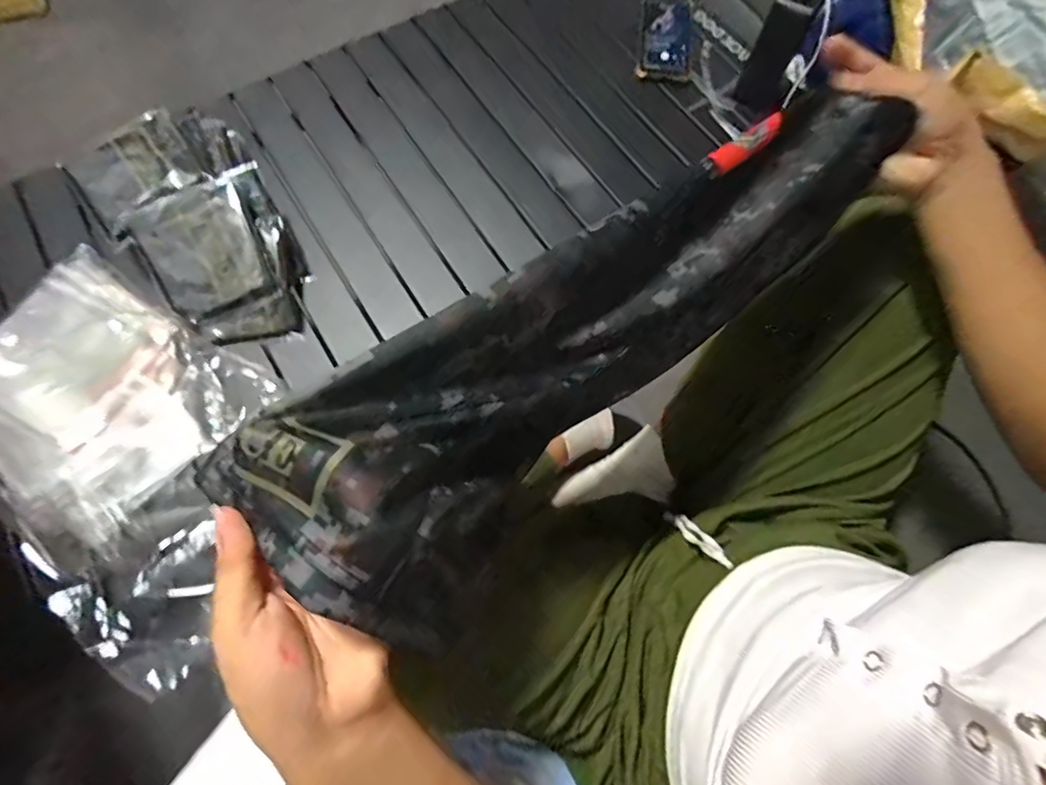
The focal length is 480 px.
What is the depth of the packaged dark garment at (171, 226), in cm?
56.1
